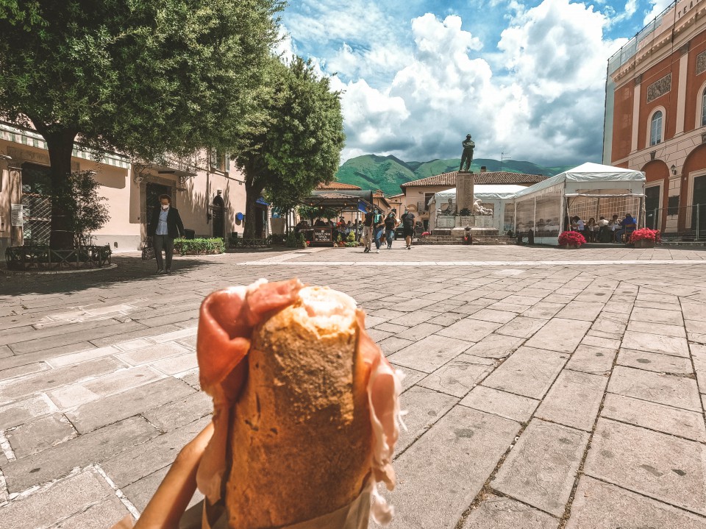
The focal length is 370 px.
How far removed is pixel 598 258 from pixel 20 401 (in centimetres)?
1155

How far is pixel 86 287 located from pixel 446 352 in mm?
5892

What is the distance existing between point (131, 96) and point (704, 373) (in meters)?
7.52

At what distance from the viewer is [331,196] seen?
17719mm

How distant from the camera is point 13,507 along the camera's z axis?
127 centimetres

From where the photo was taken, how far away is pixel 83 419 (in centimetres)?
183

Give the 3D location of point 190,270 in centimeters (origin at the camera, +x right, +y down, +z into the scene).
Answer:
(-368, 13, 834)

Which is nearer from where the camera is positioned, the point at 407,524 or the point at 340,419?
the point at 340,419

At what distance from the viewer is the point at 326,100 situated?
1606 centimetres

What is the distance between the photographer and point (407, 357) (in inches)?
104

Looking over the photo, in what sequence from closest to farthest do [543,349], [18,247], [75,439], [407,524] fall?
[407,524] → [75,439] → [543,349] → [18,247]

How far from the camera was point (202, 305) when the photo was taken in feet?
1.75

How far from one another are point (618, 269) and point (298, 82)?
13291 mm

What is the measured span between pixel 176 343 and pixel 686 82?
2509 centimetres

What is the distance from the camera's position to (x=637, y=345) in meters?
2.81

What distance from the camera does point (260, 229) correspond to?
84.0 ft

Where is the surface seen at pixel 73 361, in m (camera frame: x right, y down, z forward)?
(-1.97, 0.69, 2.60)

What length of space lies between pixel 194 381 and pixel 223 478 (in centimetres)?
186

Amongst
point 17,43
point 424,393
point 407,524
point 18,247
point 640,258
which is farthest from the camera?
point 640,258

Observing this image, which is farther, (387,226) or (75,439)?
(387,226)

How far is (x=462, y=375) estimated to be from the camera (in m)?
2.31

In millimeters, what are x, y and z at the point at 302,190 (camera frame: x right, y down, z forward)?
(-2299, -3390, 16781)
